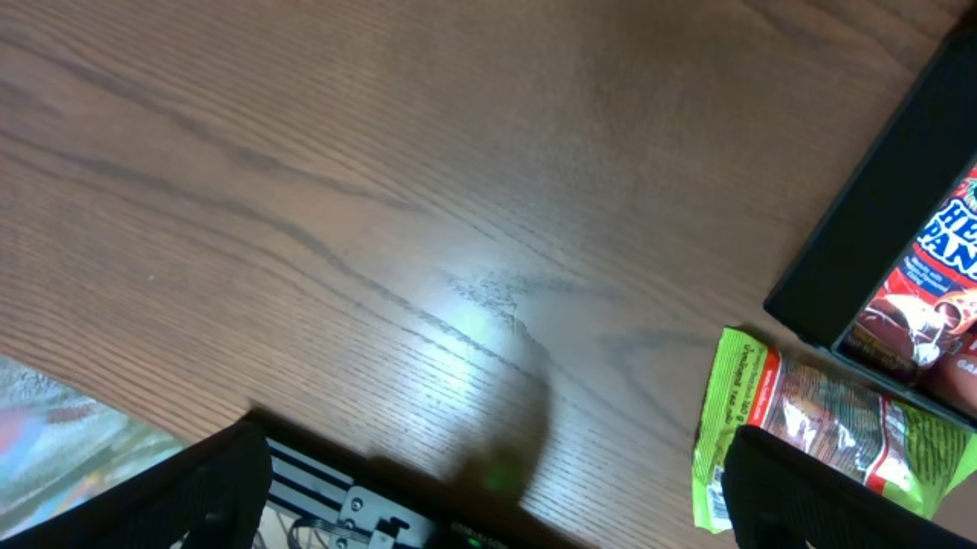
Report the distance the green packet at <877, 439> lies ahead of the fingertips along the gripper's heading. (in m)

Still 0.149m.

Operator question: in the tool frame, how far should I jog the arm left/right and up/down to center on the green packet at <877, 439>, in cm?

Shift 23.0cm to the right and 14.5cm down.

